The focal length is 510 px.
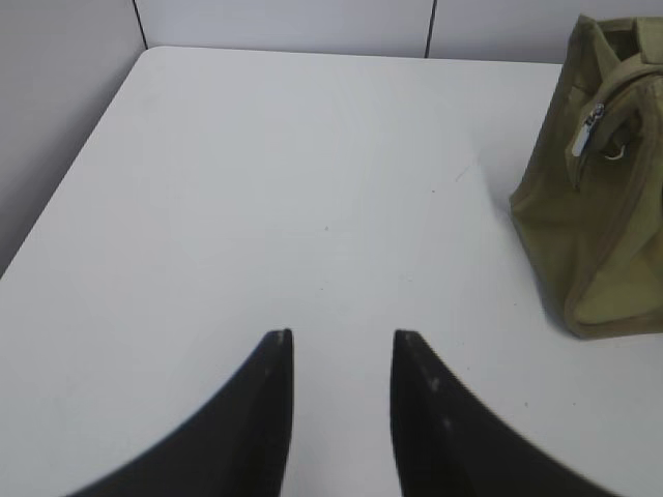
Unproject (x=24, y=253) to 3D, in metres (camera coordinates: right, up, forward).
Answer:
(-0.260, -0.018, 0.436)

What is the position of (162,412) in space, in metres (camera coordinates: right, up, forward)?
(-0.113, -0.121, 0.343)

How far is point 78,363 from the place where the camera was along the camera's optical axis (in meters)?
0.37

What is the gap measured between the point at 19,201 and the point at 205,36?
1.061 ft

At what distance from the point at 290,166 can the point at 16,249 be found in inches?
10.87

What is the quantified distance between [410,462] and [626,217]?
29.1 centimetres

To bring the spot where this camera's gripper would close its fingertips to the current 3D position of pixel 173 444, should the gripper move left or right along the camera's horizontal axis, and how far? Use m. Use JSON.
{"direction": "left", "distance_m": 0.025}

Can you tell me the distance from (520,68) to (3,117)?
0.58m

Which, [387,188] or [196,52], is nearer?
[387,188]

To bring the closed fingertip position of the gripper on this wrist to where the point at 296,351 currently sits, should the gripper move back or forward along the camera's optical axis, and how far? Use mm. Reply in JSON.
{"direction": "forward", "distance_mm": 255}

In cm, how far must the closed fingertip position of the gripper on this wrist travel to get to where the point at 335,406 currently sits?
24.3

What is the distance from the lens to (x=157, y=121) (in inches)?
22.32

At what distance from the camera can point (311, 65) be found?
0.65 meters

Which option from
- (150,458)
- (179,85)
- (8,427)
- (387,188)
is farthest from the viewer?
(179,85)

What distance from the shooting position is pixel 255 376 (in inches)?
3.67

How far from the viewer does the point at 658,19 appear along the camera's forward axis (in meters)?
0.34

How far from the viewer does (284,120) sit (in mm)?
571

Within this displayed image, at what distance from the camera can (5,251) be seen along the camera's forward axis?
481 millimetres

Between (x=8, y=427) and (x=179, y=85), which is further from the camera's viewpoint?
(x=179, y=85)

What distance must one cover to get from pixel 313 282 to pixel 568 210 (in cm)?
21.2

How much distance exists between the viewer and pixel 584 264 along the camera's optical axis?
0.36 m

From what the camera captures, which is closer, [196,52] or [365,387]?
[365,387]

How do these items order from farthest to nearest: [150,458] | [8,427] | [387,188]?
[387,188]
[8,427]
[150,458]

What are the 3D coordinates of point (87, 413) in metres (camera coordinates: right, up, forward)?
(-0.162, -0.121, 0.342)

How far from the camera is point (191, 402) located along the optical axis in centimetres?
34.8

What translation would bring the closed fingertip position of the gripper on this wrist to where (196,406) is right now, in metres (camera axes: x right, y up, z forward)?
(-0.093, -0.086, 0.226)

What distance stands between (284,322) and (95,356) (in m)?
0.14
